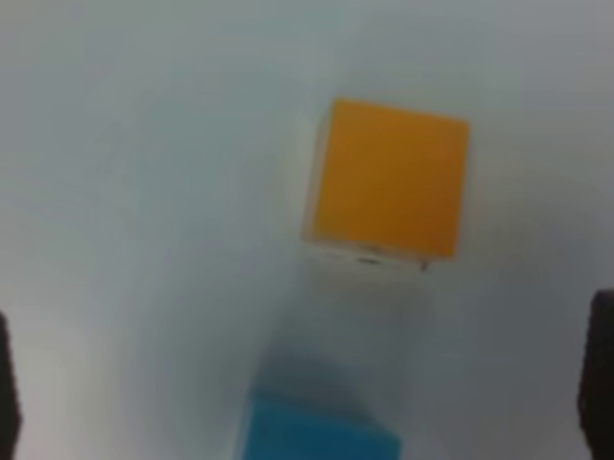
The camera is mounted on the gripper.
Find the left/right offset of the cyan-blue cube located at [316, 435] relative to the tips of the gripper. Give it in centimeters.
Right by 1.1 centimeters
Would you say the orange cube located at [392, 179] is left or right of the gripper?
Right
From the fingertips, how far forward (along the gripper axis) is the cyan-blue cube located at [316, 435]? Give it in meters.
0.073 meters
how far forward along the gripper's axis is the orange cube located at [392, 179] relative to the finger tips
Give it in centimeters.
11.1 centimeters
